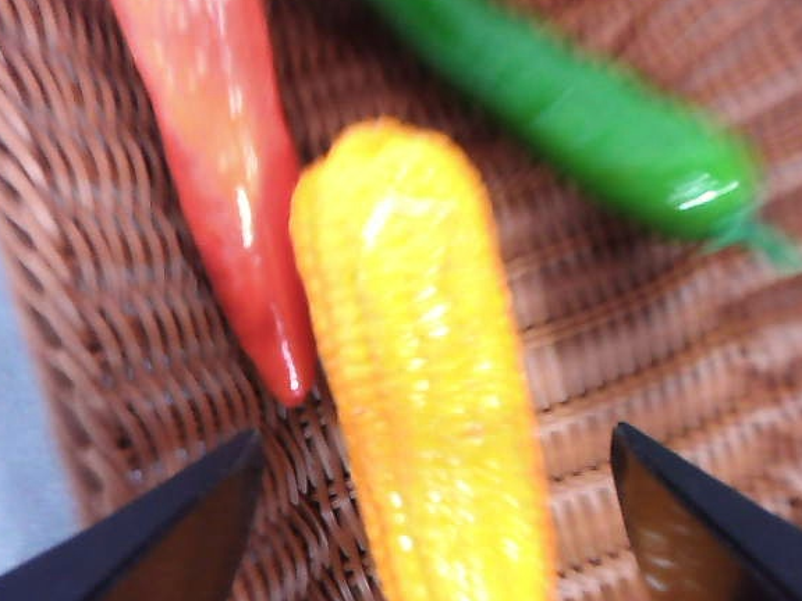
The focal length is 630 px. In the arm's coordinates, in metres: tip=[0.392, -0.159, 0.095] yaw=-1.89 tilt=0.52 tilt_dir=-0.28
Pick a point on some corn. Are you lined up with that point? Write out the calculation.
Corn: at (422, 388)
Spot straight below the gripper: (445, 438)
Offset right in the picture ≈ -0.005 m
Offset up in the picture ≈ 0.011 m
Picture right, in the arm's axes = (cos(yaw), sin(yaw)) = (cos(-1.89), sin(-1.89)) = (-0.314, -0.949)
Picture up, in the arm's axes = (-sin(yaw), cos(yaw)) = (0.949, -0.314)
Move = offset right × picture right + offset up × picture up = -0.005 × (-0.314, -0.949) + 0.011 × (0.949, -0.314) = (0.012, 0.001) m
Goal = tip + move = (0.392, -0.159) + (0.012, 0.001) = (0.404, -0.158) m
Length of the move = √(0.012² + 0.001²) = 0.012 m
Lined up (within 0.02 m)? 0.012 < 0.02, so yes
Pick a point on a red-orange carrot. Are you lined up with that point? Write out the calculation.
Red-orange carrot: at (219, 138)
Spot straight below the gripper: (445, 438)
Offset right in the picture ≈ -0.055 m
Offset up in the picture ≈ 0.072 m
Picture right, in the arm's axes = (cos(yaw), sin(yaw)) = (cos(-1.89), sin(-1.89)) = (-0.314, -0.949)
Picture up, in the arm's axes = (-sin(yaw), cos(yaw)) = (0.949, -0.314)
Move = offset right × picture right + offset up × picture up = -0.055 × (-0.314, -0.949) + 0.072 × (0.949, -0.314) = (0.086, 0.030) m
Goal = tip + move = (0.392, -0.159) + (0.086, 0.030) = (0.478, -0.129) m
Length of the move = √(0.086² + 0.030²) = 0.091 m
Lined up (within 0.02 m)? 0.091 ≥ 0.02, so no
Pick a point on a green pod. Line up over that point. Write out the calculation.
Green pod: at (584, 110)
Spot straight below the gripper: (445, 438)
Offset right in the picture ≈ 0.037 m
Offset up in the picture ≈ 0.083 m
Picture right, in the arm's axes = (cos(yaw), sin(yaw)) = (cos(-1.89), sin(-1.89)) = (-0.314, -0.949)
Picture up, in the arm's axes = (-sin(yaw), cos(yaw)) = (0.949, -0.314)
Move = offset right × picture right + offset up × picture up = 0.037 × (-0.314, -0.949) + 0.083 × (0.949, -0.314) = (0.067, -0.061) m
Goal = tip + move = (0.392, -0.159) + (0.067, -0.061) = (0.459, -0.220) m
Length of the move = √(0.067² + (-0.061)²) = 0.091 m
Already lined up (within 0.02 m)? 0.091 ≥ 0.02, so no
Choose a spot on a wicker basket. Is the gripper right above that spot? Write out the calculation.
Wicker basket: at (652, 373)
Spot straight below the gripper: (445, 438)
Offset right in the picture ≈ 0.060 m
Offset up in the picture ≈ 0.016 m
Picture right, in the arm's axes = (cos(yaw), sin(yaw)) = (cos(-1.89), sin(-1.89)) = (-0.314, -0.949)
Picture up, in the arm's axes = (-sin(yaw), cos(yaw)) = (0.949, -0.314)
Move = offset right × picture right + offset up × picture up = 0.060 × (-0.314, -0.949) + 0.016 × (0.949, -0.314) = (-0.004, -0.062) m
Goal = tip + move = (0.392, -0.159) + (-0.004, -0.062) = (0.388, -0.221) m
Length of the move = √((-0.004)² + (-0.062)²) = 0.062 m
Lined up (within 0.02 m)? 0.062 ≥ 0.02, so no
